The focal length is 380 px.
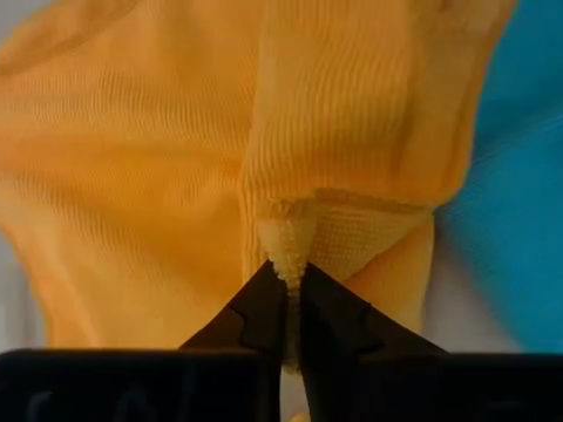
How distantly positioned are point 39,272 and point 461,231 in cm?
20.4

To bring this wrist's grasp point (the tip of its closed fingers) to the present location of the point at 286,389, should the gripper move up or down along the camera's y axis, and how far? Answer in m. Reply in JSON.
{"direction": "down", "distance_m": 0.062}

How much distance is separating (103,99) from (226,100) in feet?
0.19

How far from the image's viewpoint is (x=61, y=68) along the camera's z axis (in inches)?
6.88

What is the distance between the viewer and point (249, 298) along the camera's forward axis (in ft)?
0.26

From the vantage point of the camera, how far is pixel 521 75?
0.13 meters

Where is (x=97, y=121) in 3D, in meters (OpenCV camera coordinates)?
(-0.084, -0.041, 0.169)

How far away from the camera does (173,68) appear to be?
0.16 meters

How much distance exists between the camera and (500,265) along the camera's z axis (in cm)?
13.8

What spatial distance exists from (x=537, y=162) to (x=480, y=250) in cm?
3.5

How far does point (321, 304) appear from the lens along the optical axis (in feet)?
0.25

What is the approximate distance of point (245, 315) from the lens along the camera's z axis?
7.0 cm

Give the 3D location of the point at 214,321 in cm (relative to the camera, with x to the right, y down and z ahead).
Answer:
(-1.2, 2.0, 6.7)

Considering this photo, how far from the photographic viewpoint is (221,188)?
0.16 meters

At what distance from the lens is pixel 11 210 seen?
0.18m

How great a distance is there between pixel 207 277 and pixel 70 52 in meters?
0.13

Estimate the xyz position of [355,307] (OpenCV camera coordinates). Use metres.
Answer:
(0.014, 0.019, 0.075)

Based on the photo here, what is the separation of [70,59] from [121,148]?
5.2 cm

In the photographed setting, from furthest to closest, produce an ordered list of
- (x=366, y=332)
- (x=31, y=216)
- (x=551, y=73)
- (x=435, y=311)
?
(x=31, y=216)
(x=435, y=311)
(x=551, y=73)
(x=366, y=332)

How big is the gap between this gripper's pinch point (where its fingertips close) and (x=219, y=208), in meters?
0.06

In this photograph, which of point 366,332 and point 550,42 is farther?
point 550,42

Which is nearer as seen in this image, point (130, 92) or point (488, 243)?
point (488, 243)

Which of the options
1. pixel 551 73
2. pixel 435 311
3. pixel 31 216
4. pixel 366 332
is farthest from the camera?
pixel 31 216

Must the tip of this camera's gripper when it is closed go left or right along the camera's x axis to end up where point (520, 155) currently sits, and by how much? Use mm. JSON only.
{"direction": "right", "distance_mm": 75}

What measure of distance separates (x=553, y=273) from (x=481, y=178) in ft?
0.13

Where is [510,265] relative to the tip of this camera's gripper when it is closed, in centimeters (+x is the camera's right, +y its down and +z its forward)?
(7.6, -0.1, 2.7)

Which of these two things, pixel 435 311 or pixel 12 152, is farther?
pixel 12 152
